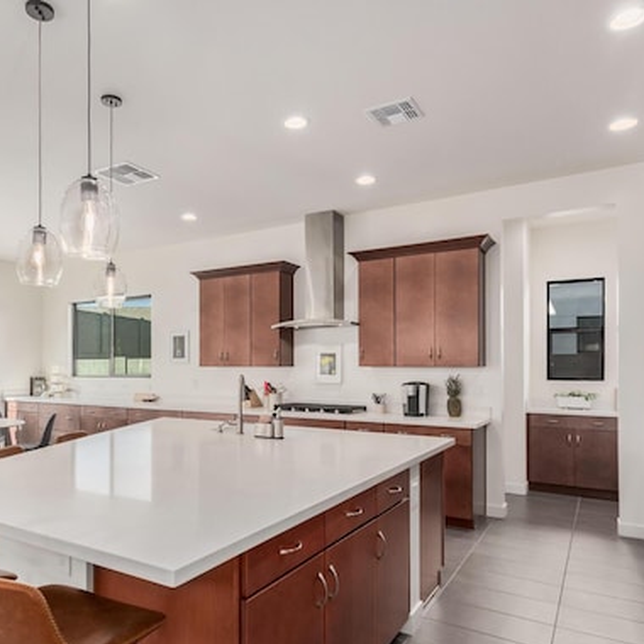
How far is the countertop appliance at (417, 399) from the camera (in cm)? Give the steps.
Edges: (416, 381), (416, 417)
True size ≈ 33.3 cm
Size in the image = 417 - 381 = 36 px
Focal length ≈ 530 px
Depth = focal length × true size / size in the image = 530 × 33.3 / 36 = 490.2 cm
